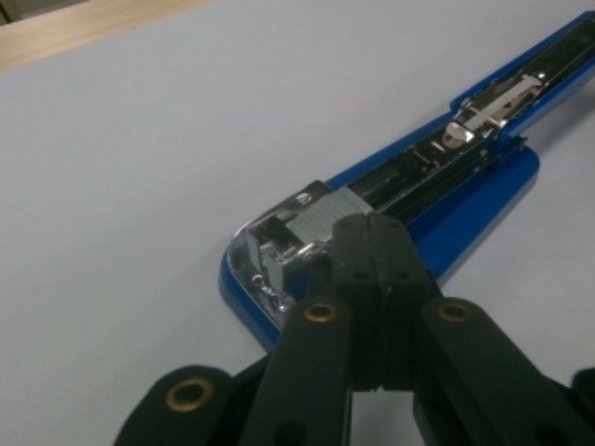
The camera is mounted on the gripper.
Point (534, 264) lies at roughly 14 cm from the camera.
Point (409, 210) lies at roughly 13 cm from the camera.
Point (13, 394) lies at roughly 12 cm from the camera.
